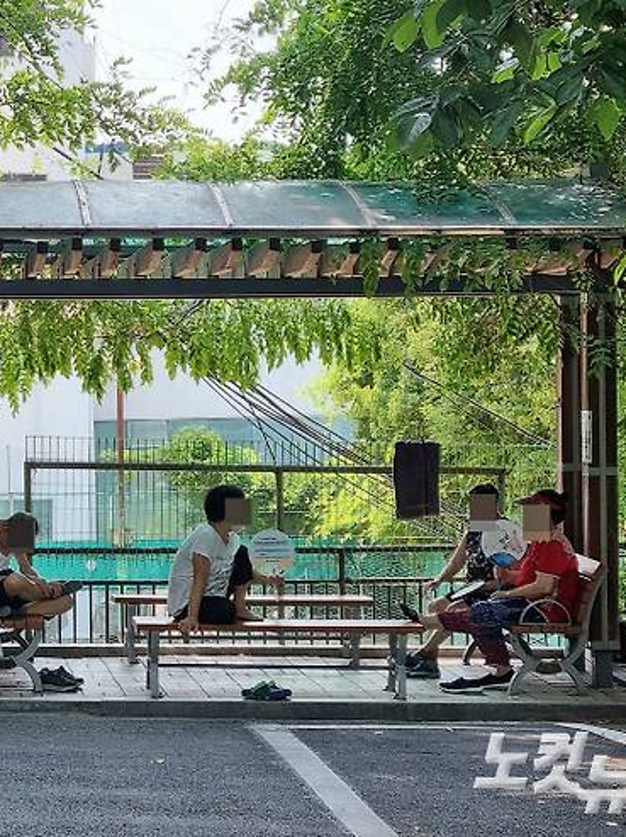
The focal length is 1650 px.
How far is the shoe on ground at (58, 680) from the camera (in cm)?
1205.5
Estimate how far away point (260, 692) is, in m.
11.836
